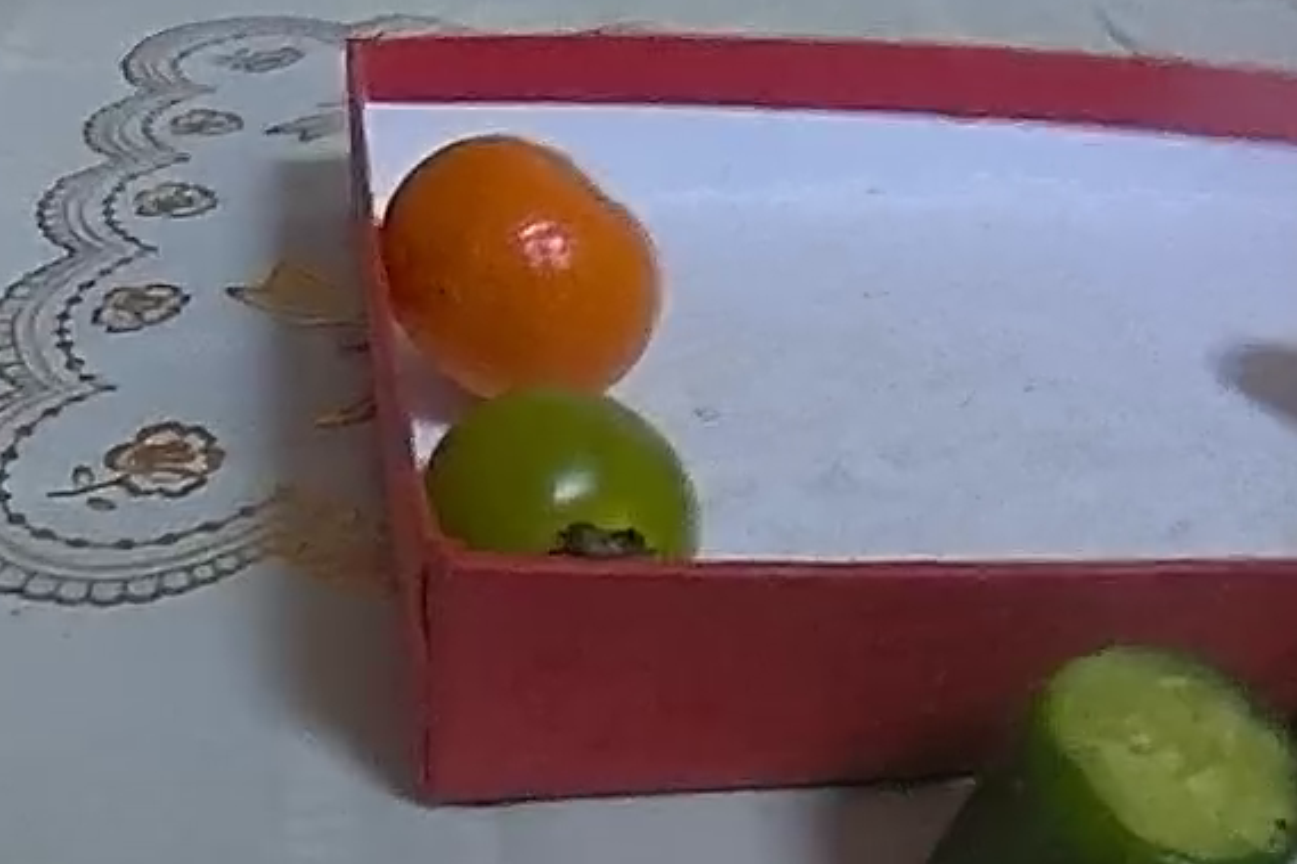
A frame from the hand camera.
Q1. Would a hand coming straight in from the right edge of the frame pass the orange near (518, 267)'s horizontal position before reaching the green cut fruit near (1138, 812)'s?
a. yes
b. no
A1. b

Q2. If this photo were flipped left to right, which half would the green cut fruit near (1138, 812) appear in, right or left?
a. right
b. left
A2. b

